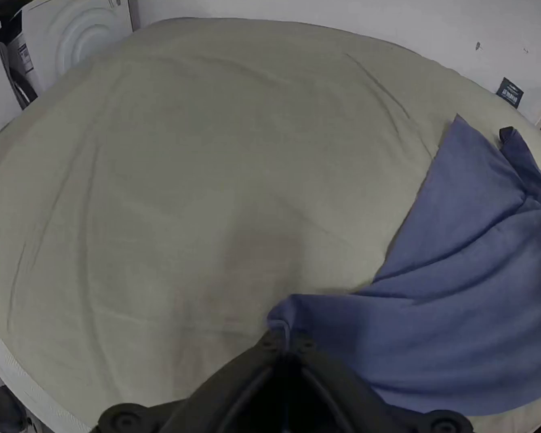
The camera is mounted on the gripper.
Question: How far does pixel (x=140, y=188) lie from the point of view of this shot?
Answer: approximately 176 mm

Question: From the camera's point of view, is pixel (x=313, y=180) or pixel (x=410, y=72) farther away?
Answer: pixel (x=410, y=72)

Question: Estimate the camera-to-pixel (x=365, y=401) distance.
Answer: approximately 50 mm

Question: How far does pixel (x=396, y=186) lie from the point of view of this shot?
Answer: approximately 186 mm

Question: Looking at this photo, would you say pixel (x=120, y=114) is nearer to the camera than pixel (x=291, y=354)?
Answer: no

